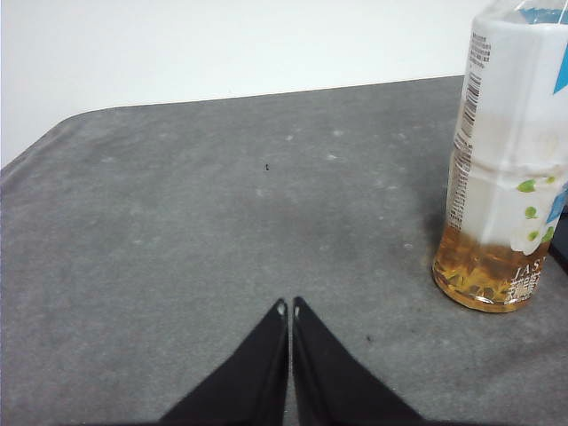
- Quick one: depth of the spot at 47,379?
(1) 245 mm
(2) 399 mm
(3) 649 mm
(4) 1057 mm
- (1)
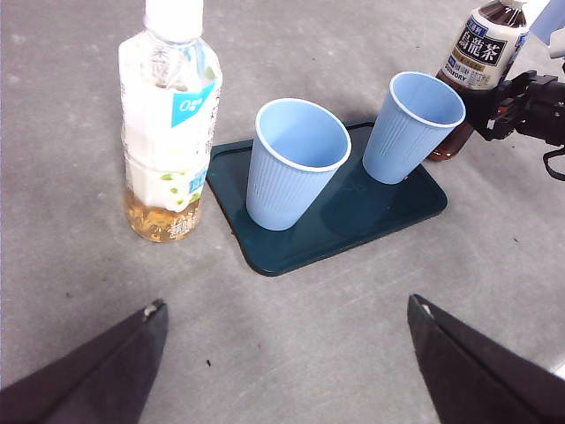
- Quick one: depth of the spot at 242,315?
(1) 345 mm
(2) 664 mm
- (1)
